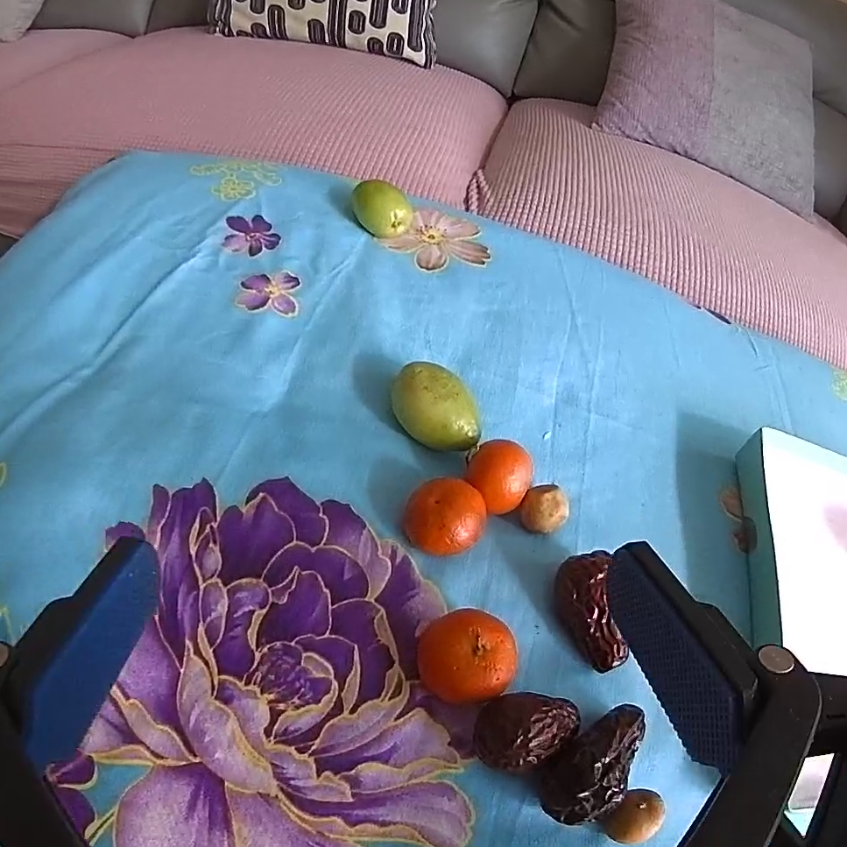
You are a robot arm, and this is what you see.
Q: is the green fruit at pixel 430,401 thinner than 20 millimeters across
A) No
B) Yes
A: A)
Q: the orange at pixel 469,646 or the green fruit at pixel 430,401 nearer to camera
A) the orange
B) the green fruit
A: A)
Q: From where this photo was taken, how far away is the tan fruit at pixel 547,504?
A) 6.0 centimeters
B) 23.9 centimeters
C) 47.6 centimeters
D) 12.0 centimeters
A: B)
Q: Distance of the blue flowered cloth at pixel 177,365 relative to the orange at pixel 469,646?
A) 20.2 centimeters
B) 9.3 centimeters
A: A)
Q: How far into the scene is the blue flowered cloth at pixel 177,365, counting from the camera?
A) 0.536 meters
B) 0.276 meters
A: B)
